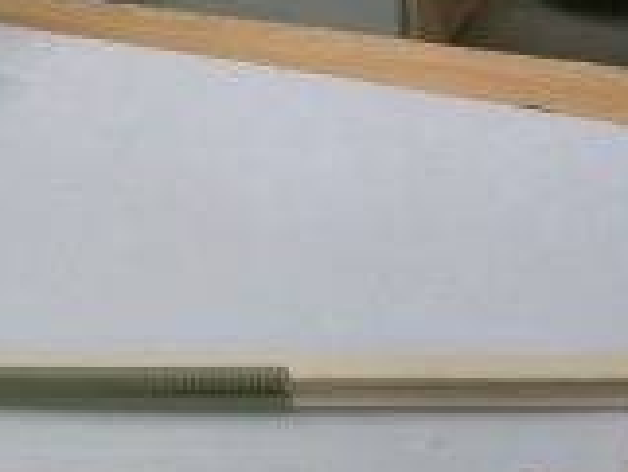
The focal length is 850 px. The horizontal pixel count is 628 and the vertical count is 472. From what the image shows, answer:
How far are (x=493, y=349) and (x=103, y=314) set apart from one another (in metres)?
0.160

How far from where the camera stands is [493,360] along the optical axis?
316 millimetres

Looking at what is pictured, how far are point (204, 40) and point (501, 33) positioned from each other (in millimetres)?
1340

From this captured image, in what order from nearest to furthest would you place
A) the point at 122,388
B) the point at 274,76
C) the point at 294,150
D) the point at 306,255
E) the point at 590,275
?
the point at 122,388 < the point at 590,275 < the point at 306,255 < the point at 294,150 < the point at 274,76

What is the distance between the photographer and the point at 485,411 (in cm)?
30.5

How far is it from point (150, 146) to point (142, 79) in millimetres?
82

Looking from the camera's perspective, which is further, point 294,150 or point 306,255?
point 294,150

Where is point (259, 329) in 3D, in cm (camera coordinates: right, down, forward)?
(-2.3, 3.7, 34.6)

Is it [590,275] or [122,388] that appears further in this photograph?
[590,275]

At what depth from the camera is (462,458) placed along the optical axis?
29.1 cm

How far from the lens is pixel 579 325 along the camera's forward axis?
0.331 metres

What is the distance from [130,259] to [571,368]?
0.636ft

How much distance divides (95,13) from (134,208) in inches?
11.94

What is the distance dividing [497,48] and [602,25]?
0.771ft

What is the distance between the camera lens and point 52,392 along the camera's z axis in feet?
1.061

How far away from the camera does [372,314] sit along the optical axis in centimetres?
34.6

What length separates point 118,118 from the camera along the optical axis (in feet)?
1.612

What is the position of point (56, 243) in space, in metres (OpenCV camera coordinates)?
(-0.124, 0.004, 0.402)

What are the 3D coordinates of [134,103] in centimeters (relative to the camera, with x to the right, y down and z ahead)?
(-10.9, -8.1, 50.4)

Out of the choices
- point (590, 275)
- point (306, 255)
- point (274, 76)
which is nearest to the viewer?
point (590, 275)

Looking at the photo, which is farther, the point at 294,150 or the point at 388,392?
the point at 294,150

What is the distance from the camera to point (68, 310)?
365 mm

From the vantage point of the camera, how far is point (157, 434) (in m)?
0.309
